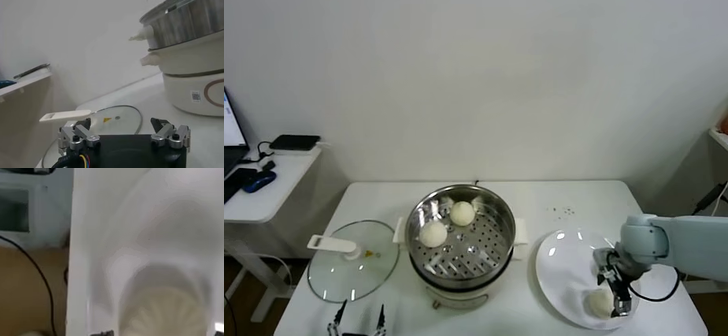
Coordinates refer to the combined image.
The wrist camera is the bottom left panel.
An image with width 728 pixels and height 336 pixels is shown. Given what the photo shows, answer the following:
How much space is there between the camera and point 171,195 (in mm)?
227

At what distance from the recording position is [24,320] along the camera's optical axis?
112.2 cm

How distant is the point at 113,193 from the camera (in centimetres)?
26.2

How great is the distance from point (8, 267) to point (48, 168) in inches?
19.54

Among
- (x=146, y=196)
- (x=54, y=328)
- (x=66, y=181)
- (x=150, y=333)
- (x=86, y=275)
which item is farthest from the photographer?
(x=54, y=328)

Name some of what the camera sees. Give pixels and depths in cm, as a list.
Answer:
- bun (162,320): 19.9 cm

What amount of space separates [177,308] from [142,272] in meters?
0.05

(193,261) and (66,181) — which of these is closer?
(193,261)

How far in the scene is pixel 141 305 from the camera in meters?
0.21

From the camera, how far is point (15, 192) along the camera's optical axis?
832 mm

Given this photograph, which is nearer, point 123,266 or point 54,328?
point 123,266

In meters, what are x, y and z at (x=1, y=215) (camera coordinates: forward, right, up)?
(0.855, -0.322, 0.104)

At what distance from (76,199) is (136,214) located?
2.78 inches

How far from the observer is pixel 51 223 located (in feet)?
2.73

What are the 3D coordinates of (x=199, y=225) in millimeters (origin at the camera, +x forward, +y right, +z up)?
(231, 79, 24)

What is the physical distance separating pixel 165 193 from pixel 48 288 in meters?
0.93

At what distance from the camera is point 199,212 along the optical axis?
0.23 metres

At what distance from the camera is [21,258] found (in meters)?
1.11
